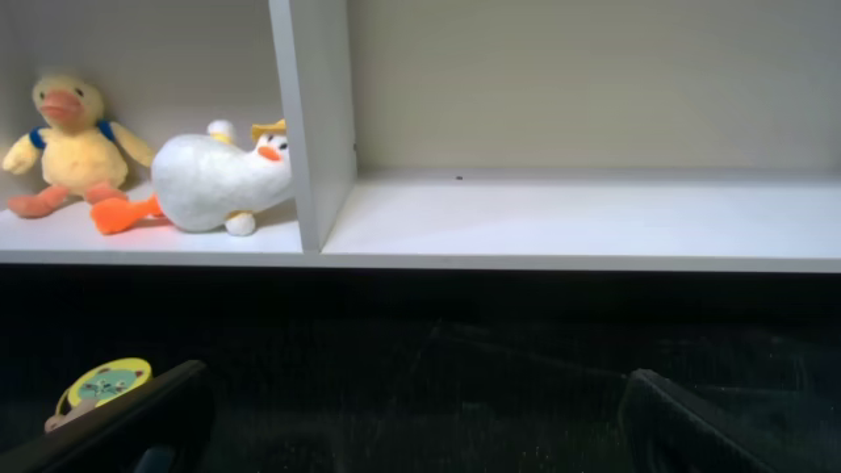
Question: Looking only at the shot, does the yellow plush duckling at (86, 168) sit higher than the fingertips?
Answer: yes

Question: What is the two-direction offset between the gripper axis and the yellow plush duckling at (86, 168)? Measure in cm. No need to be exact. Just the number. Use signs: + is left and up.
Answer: +31, -5

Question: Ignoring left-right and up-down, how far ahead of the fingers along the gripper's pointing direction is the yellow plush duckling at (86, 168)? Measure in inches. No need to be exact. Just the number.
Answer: 12

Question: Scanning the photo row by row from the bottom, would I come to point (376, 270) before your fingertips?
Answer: no

